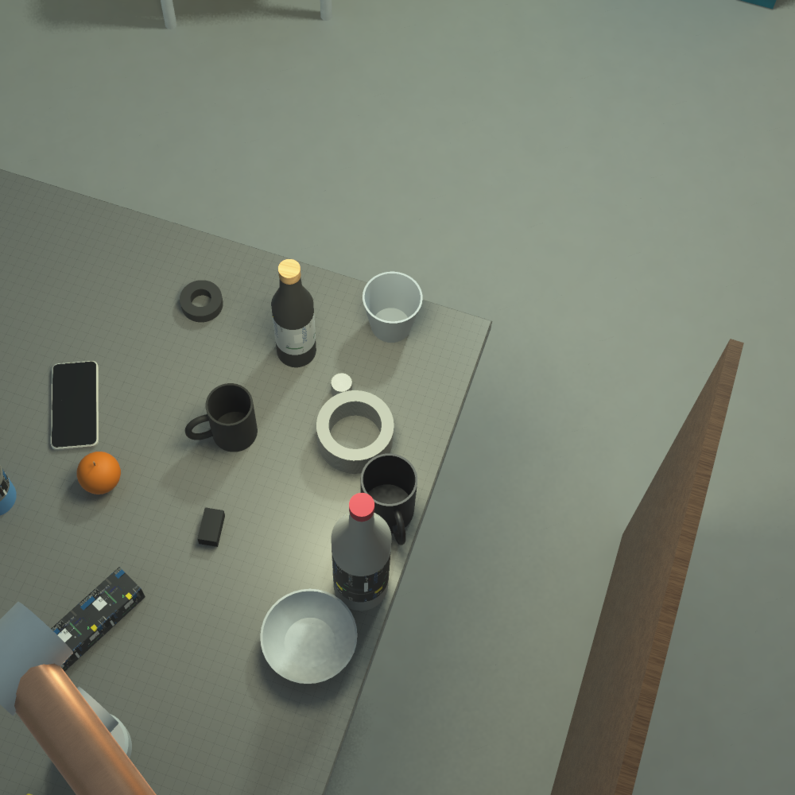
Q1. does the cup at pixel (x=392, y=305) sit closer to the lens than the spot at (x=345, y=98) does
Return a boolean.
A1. True

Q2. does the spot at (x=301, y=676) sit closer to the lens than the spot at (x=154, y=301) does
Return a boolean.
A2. True

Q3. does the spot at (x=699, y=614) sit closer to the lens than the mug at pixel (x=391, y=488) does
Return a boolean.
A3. False

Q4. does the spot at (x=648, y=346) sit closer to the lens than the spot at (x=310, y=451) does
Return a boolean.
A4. False

